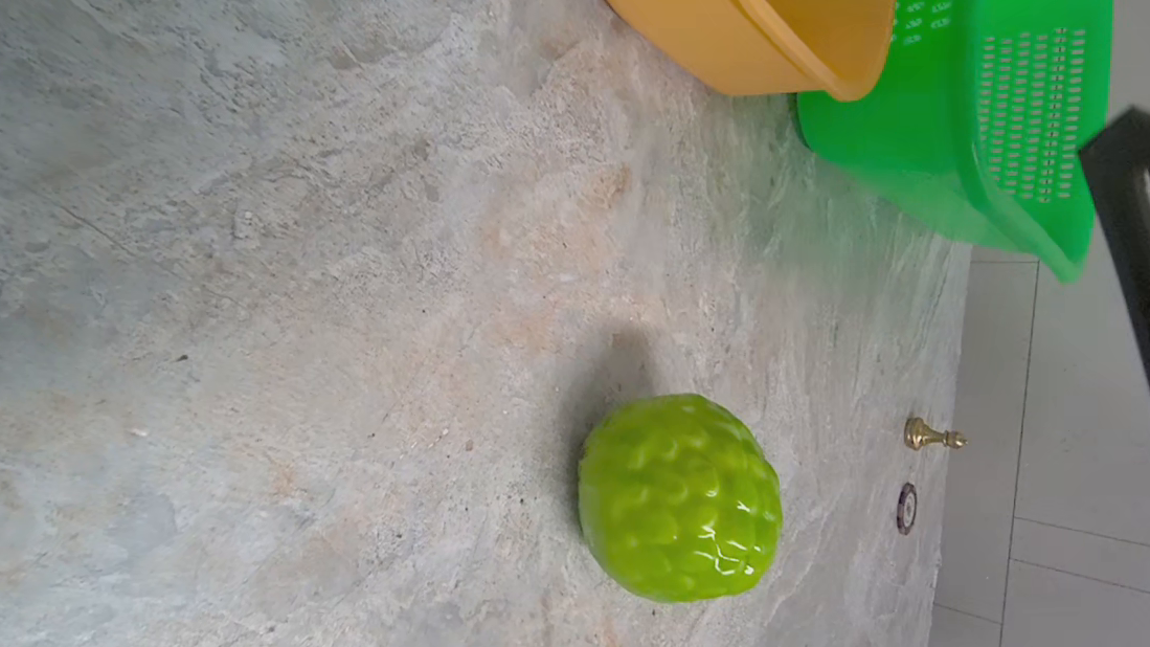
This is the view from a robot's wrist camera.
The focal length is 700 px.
sensor-to-fruit distance: 0.24 m
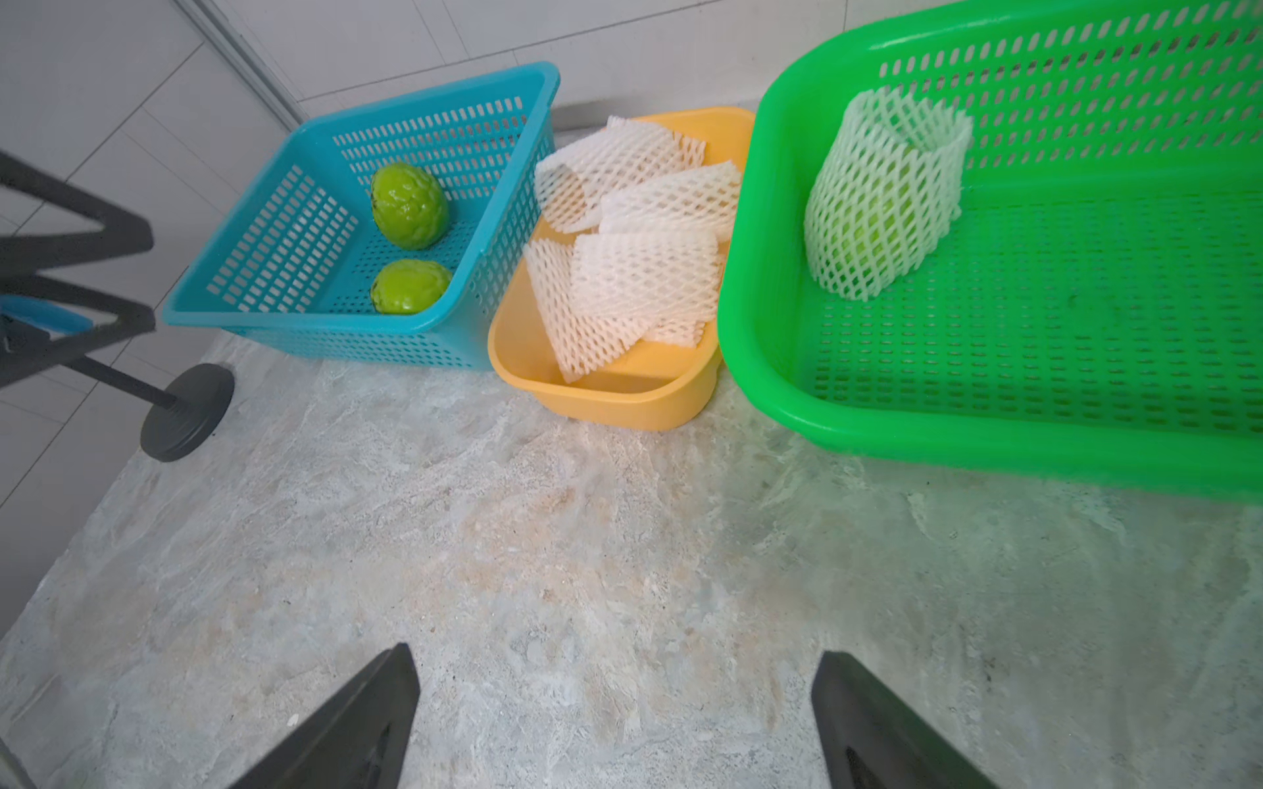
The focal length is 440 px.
sensor-to-green basket at pixel 1063,352 distance: 0.25 m
